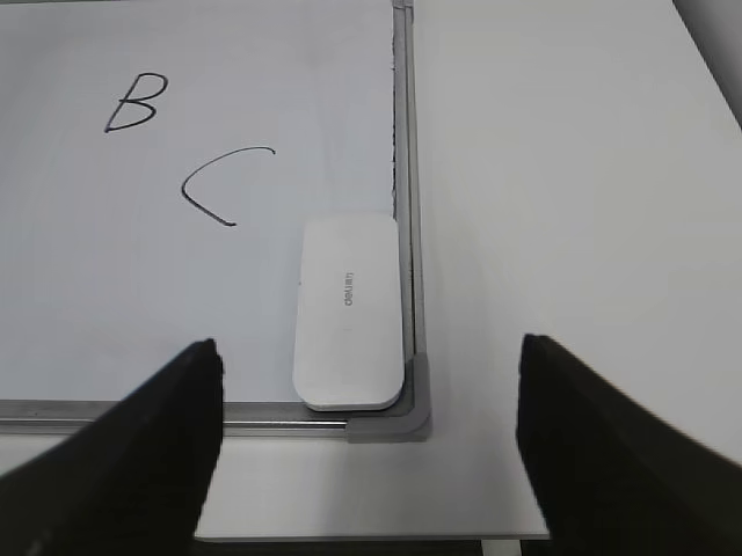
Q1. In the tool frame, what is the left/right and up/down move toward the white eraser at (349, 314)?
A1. 0.8 cm to the left, 9.7 cm down

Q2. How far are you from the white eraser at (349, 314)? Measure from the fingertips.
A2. 21.6 cm

